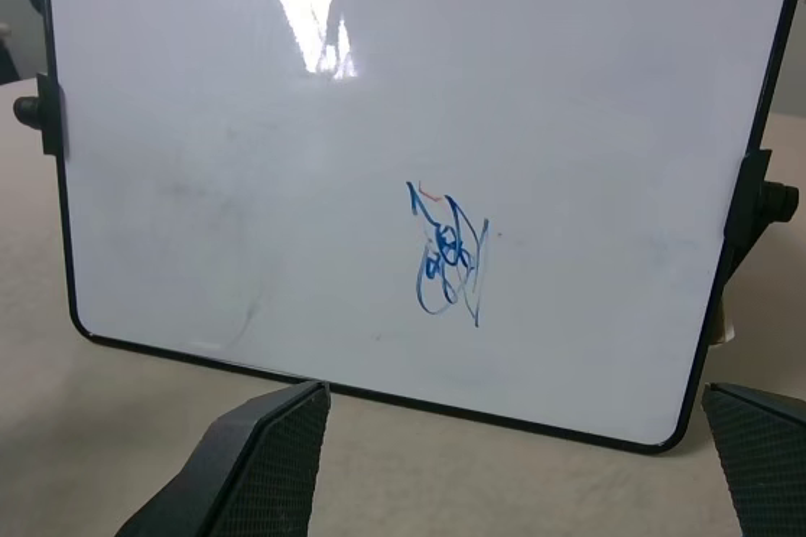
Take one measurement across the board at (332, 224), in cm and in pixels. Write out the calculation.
Real size ≈ 29.4 cm
Edge pixels: (62, 224), (769, 224)
Size in the image = 769 - 62 = 707 px
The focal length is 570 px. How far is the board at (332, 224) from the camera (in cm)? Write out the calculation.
Distance from the camera = focal length · real size / size in the image = 570 · 29.4 / 707 = 23.7 cm
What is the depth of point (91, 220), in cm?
25.2
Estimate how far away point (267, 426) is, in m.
0.074
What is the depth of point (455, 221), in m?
0.217
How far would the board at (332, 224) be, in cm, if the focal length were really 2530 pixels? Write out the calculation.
Distance from the camera = focal length · real size / size in the image = 2530 · 29.4 / 707 = 105.2 cm
